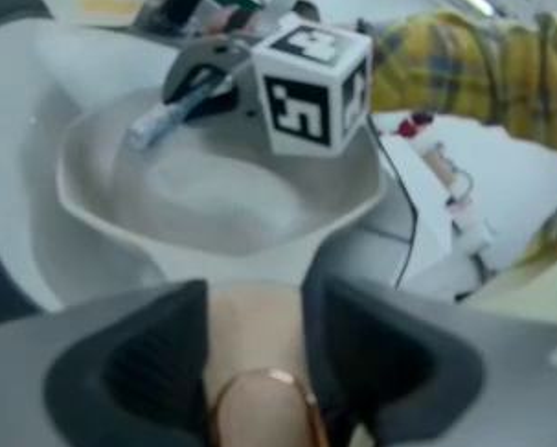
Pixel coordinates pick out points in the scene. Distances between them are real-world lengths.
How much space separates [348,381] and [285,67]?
0.17 meters

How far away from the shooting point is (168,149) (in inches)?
12.54

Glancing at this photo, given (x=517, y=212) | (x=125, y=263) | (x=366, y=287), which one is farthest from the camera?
(x=517, y=212)

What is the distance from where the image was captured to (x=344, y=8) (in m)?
3.72

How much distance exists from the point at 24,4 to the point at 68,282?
0.27m

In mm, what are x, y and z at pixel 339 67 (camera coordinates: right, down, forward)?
(37, -89, 142)

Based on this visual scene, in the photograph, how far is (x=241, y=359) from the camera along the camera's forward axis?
4.00 inches

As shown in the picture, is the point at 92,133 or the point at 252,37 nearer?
the point at 252,37

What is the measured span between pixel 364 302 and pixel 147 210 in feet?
0.80

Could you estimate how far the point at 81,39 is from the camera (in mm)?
208

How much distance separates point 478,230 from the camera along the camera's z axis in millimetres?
3411

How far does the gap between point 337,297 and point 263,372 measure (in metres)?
0.04

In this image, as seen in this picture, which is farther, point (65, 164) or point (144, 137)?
point (144, 137)

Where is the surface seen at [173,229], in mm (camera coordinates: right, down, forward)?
(-106, 9, 277)

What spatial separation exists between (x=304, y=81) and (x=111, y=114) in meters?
0.24

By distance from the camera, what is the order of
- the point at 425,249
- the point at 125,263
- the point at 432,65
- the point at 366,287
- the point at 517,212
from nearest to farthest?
the point at 366,287, the point at 125,263, the point at 432,65, the point at 425,249, the point at 517,212

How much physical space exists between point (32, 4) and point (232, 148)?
0.949ft

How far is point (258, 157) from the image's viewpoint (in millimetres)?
352

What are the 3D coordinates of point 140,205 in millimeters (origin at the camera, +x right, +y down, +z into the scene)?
(-143, -14, 271)

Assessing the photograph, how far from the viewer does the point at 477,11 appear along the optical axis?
2892 millimetres

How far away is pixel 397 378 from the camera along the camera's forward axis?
83mm

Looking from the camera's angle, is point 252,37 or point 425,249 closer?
point 252,37

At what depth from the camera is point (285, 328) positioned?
0.377 ft
